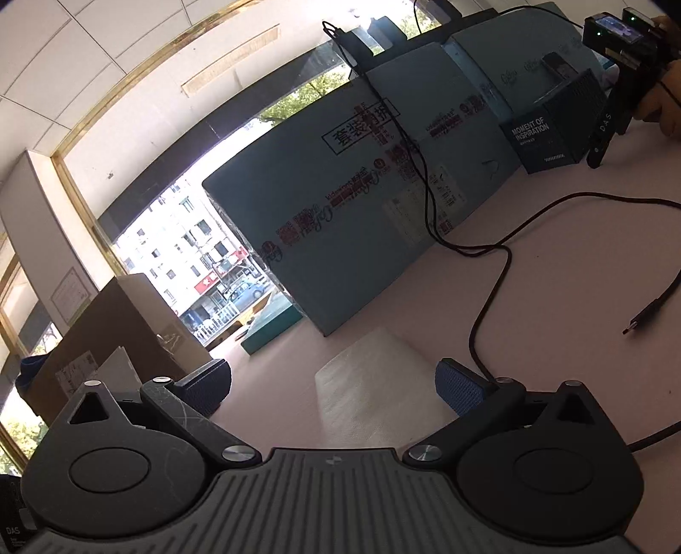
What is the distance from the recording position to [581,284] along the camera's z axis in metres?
0.17

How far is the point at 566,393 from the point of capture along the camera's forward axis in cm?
6.7

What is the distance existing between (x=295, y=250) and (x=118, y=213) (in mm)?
3874

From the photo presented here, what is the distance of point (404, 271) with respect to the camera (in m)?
0.46

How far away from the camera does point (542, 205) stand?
0.31 metres

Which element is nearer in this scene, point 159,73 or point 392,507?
point 392,507

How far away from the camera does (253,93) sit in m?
3.37

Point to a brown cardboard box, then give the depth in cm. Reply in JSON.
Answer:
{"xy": [111, 337], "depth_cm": 44.3}

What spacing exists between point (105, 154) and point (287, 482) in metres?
3.53

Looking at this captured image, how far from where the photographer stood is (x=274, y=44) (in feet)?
9.03

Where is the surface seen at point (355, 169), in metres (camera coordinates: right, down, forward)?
(0.034, -0.162, 0.431)

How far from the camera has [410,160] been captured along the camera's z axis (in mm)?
442

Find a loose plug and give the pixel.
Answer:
(639, 326)

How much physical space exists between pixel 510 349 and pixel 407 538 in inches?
6.96

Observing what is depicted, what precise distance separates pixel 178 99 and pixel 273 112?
50.31 inches

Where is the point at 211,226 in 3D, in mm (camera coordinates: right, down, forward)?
(-1440, -695, 3593)

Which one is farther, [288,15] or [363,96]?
[288,15]

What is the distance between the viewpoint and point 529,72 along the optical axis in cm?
45.3

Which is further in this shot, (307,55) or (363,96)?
(307,55)
